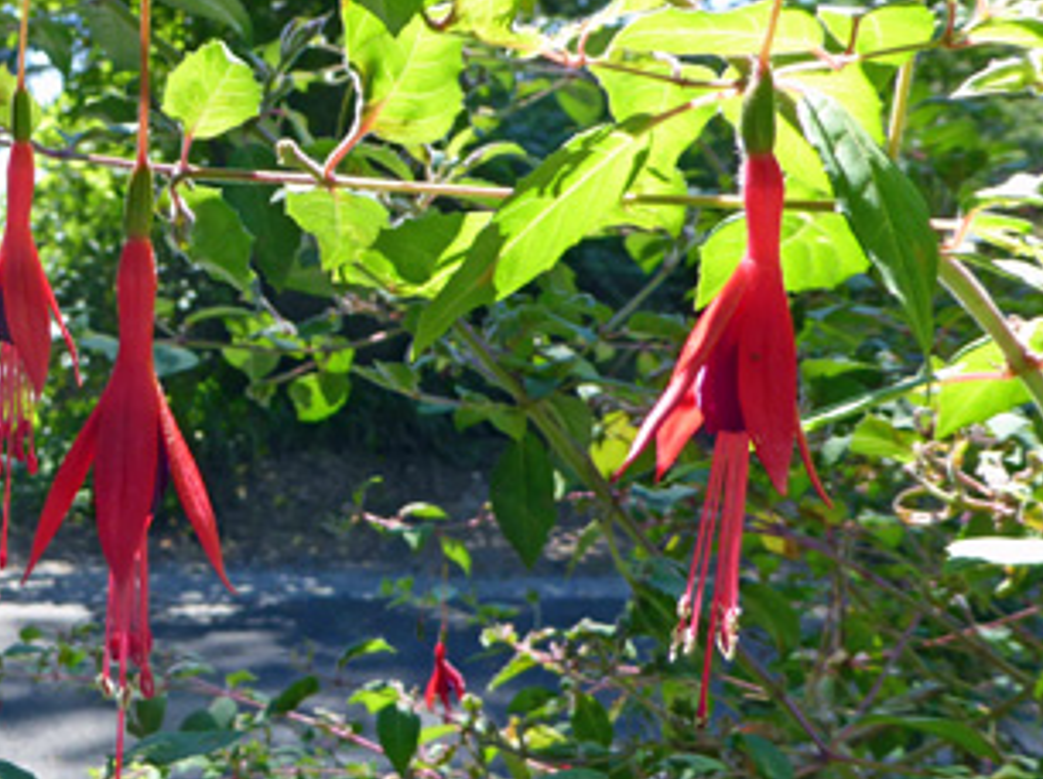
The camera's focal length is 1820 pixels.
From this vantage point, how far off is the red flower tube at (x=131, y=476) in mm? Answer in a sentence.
The red flower tube at (x=131, y=476) appears at a camera distance of 207 mm.
